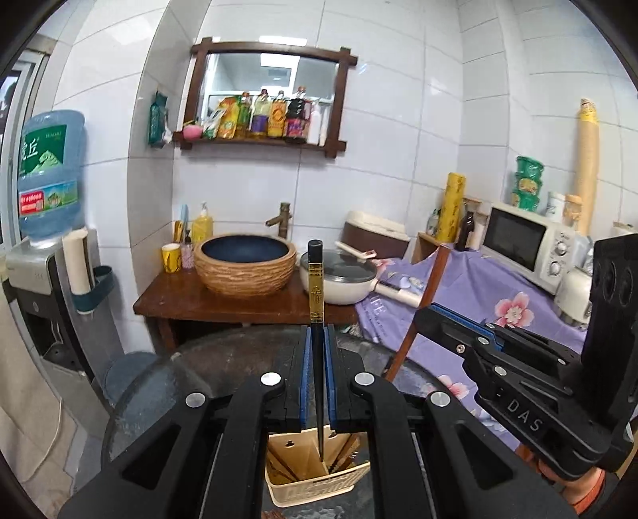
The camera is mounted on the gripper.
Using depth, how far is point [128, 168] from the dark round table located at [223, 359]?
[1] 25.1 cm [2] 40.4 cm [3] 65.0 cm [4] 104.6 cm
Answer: [3] 65.0 cm
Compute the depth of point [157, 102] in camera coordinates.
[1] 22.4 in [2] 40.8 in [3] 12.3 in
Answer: [1] 22.4 in
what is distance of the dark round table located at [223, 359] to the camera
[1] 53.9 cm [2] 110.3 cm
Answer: [1] 53.9 cm
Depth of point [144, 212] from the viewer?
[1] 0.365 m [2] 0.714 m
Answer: [2] 0.714 m
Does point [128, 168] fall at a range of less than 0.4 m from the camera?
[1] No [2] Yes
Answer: [1] No
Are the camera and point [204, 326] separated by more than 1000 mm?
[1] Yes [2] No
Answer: [2] No
